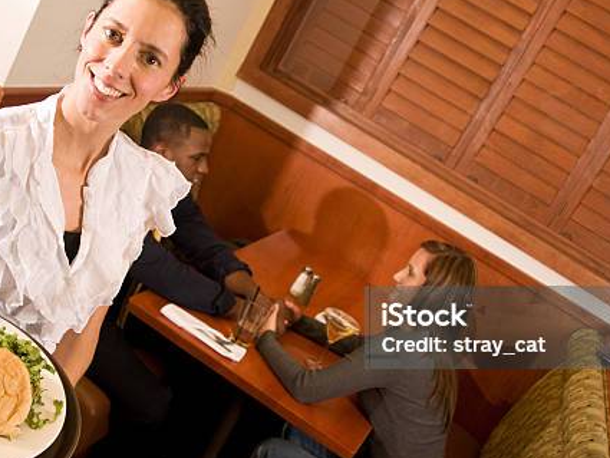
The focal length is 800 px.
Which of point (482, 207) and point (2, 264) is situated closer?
point (2, 264)

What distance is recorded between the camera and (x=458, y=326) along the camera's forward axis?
272 cm

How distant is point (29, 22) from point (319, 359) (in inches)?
52.2

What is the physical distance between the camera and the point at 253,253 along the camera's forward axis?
3148 millimetres

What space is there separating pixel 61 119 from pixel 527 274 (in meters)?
2.44

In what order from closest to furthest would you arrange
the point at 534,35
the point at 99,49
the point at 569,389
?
the point at 99,49, the point at 569,389, the point at 534,35

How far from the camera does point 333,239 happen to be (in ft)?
12.0

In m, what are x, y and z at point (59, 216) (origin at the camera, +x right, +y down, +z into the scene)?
(-0.44, -0.02, 1.43)

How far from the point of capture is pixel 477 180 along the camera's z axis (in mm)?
3471

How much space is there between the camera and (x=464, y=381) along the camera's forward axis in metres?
3.56

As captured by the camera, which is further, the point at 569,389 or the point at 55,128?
the point at 569,389

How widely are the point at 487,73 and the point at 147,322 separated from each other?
1899 millimetres

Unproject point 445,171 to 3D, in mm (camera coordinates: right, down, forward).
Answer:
(609, -249, 3469)

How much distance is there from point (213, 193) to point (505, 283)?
1.41m

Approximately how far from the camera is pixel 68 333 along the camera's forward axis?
160cm

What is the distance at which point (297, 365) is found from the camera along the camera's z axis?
7.48 ft

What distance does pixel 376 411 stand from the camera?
233 cm

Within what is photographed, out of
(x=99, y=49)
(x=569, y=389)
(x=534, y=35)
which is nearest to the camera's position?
(x=99, y=49)

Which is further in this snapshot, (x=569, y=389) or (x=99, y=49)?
(x=569, y=389)

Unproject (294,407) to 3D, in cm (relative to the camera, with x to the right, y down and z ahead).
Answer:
(-3, 50, 224)

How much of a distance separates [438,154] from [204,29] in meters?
2.17

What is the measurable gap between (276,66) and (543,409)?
1.87m

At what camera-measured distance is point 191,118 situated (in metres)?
2.80
